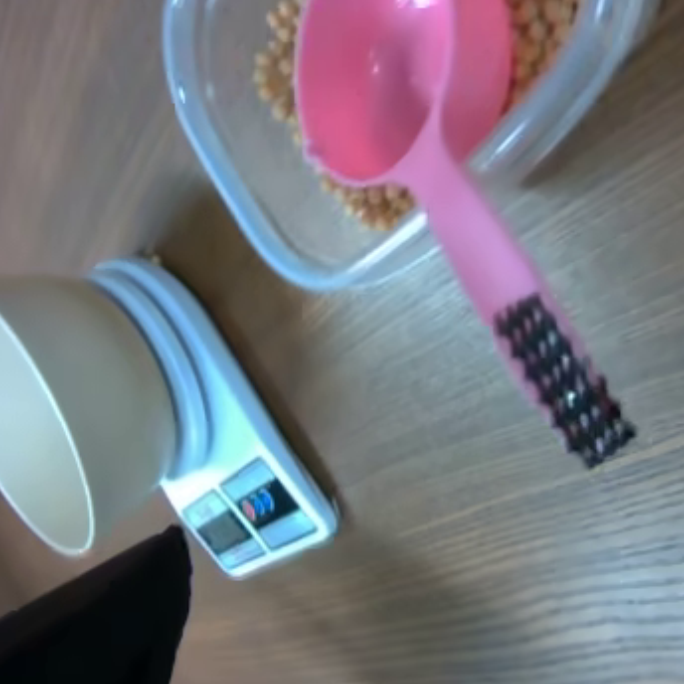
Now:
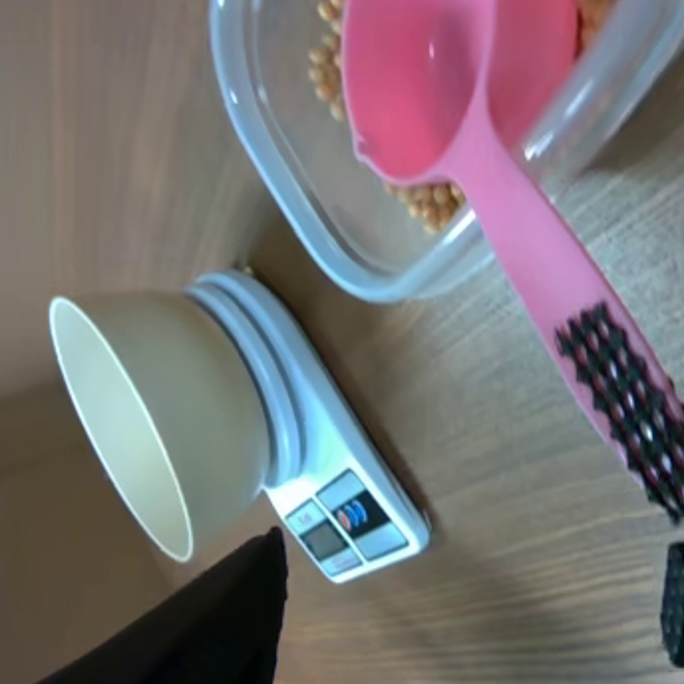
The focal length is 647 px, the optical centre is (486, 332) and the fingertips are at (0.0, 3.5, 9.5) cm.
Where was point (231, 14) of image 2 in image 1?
[184, 13]
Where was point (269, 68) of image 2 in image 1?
[218, 67]
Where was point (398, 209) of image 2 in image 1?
[334, 208]
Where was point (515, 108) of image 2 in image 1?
[460, 129]
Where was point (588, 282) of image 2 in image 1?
[524, 276]
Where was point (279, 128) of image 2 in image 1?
[224, 125]
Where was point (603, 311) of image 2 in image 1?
[536, 300]
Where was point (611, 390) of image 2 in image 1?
[540, 364]
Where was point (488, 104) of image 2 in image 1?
[441, 122]
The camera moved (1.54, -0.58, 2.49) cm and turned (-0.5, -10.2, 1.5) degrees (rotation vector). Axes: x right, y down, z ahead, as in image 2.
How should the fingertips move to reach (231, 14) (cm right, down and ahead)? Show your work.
Match in image 1: (184, 13)
Lens distortion: small
Without the rotation = (184, 13) rotated by (0.5, 10.2, -1.5) degrees = (306, 33)
Shift in x = 306 - 231 = 75 px
Pixels from centre = 306 - 486 = -180 px
Depth = (focal length * move right - pixels from centre * move ahead) / shift = (647 * 1.54 - (-180) * 2.49) / 75 = (996.38 - (-448.2)) / 75 = 1444.58 / 75 = 19.3 cm
Right of the camera = (x - centre x) * depth / focal length = (231 - 486) * 19.3 / 647 = -7.6 cm
Down from the camera = (y - centre y) * depth / focal length = (14 - 332) * 19.3 / 647 = -9.5 cm
From the fingertips = (right, down, depth) - fingertips = (-7.6, -9.5, 19.3) - (0.0, 3.5, 9.5) = (-7.6, -13.0, 9.8) cm
Between the fingers? no
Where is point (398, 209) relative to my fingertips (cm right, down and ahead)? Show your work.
Match in image 1: (334, 208)
Lens distortion: small
Without the rotation = (334, 208) rotated by (0.5, 10.2, -1.5) degrees = (449, 208)
Shift in x = 449 - 398 = 51 px
Pixels from centre = 449 - 486 = -37 px
Depth = (focal length * move right - pixels from centre * move ahead) / shift = (647 * 1.54 - (-37) * 2.49) / 51 = (996.38 - (-92.13)) / 51 = 1088.51 / 51 = 21.3 cm
Right of the camera = (x - centre x) * depth / focal length = (398 - 486) * 21.3 / 647 = -2.9 cm
Down from the camera = (y - centre y) * depth / focal length = (209 - 332) * 21.3 / 647 = -4.0 cm
From the fingertips = (right, down, depth) - fingertips = (-2.9, -4.0, 21.3) - (0.0, 3.5, 9.5) = (-2.9, -7.5, 11.8) cm
Between the fingers? no
